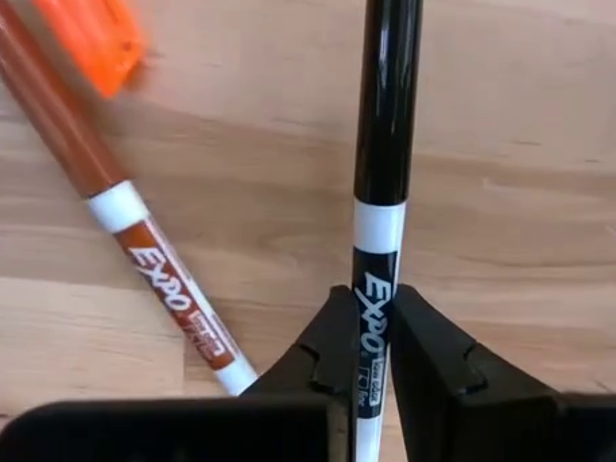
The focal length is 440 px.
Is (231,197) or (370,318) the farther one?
(231,197)

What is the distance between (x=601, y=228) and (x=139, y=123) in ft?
0.44

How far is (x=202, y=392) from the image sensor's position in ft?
0.49

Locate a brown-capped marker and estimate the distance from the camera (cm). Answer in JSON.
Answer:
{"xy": [97, 175], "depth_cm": 11.0}

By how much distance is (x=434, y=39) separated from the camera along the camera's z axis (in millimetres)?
105

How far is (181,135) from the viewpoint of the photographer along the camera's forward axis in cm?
11.5

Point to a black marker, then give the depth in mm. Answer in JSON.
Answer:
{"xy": [383, 108], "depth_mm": 81}

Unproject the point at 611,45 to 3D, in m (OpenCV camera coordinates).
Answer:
(0.077, -0.047, 0.105)

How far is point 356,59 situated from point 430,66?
0.02 metres

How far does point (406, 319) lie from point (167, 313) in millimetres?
83

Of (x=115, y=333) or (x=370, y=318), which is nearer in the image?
(x=370, y=318)

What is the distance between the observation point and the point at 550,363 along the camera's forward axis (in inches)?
5.67

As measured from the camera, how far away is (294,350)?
72mm

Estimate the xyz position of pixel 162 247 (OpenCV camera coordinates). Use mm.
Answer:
(-39, 4, 119)

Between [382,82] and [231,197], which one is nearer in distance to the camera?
[382,82]

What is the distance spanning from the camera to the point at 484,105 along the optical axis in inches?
4.38

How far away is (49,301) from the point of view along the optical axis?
0.14 metres

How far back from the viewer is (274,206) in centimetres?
12.3

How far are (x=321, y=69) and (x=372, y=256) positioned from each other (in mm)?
50
